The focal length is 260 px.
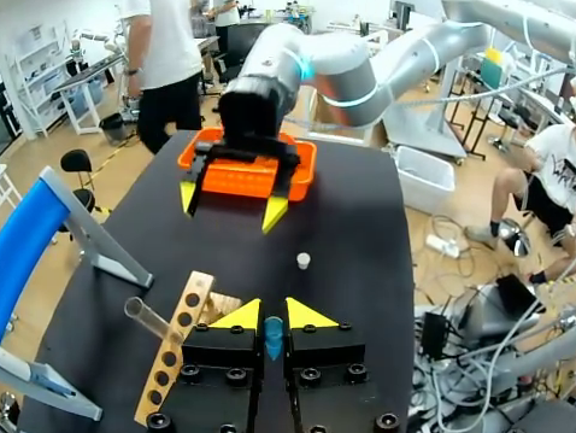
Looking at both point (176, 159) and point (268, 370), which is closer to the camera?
point (268, 370)

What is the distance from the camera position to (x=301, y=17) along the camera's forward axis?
9.369ft

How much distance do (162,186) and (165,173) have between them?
0.05 meters

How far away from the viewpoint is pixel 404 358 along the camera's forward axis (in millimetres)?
342

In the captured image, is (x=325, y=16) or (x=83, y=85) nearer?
(x=83, y=85)

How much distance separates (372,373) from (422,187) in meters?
1.33

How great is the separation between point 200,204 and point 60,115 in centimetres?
436.8

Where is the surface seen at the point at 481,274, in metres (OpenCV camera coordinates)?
(1.217, 0.374, 1.241)

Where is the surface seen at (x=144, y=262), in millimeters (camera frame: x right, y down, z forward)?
(-287, 95, 451)

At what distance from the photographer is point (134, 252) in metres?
0.46

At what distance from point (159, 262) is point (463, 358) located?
104.1 cm

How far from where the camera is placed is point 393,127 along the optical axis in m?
2.06

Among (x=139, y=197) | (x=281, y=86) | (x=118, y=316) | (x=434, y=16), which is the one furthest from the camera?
(x=434, y=16)

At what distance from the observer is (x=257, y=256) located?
47.2 centimetres

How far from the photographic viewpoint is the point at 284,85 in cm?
31.5

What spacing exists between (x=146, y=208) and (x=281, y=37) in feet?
1.55

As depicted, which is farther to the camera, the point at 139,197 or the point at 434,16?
the point at 434,16

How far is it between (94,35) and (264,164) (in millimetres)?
2537

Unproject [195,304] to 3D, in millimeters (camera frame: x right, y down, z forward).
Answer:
(-130, 127, 335)

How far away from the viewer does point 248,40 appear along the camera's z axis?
86.36 inches

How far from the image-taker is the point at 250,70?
31.7cm

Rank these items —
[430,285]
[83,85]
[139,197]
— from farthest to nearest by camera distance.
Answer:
[83,85] > [430,285] > [139,197]

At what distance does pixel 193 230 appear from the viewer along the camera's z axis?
506 millimetres
